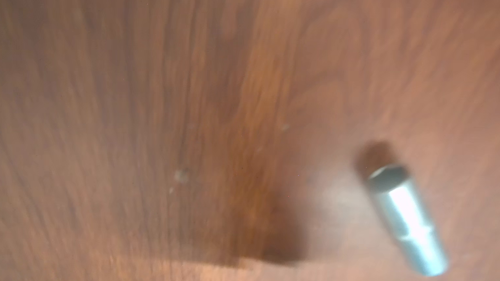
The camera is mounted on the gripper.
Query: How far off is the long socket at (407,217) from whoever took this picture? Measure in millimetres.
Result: About 84 millimetres
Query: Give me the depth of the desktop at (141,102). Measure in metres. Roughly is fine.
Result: About 0.08 metres
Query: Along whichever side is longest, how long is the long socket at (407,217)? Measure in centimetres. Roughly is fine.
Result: About 5 centimetres
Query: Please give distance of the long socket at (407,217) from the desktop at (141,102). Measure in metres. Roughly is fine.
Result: About 0.11 metres
